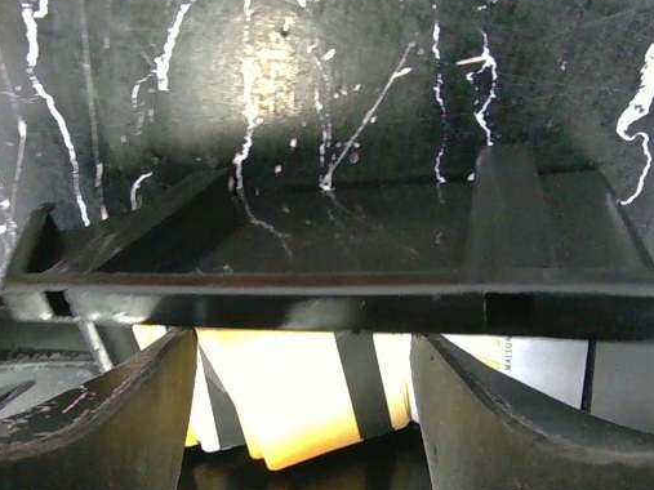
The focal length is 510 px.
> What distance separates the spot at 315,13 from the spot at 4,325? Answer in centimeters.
Looks like 16.3cm.
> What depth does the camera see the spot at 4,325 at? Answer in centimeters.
Roughly 19.0cm from the viewpoint.
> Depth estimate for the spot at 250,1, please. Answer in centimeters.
It's about 14.4cm away.
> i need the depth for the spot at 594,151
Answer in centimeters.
The depth is 13.6cm.
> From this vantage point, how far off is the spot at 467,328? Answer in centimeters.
Somewhere near 8.4cm.
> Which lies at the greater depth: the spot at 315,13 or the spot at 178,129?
The more distant is the spot at 178,129.
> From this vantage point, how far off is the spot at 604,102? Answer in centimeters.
It's 13.1cm away.
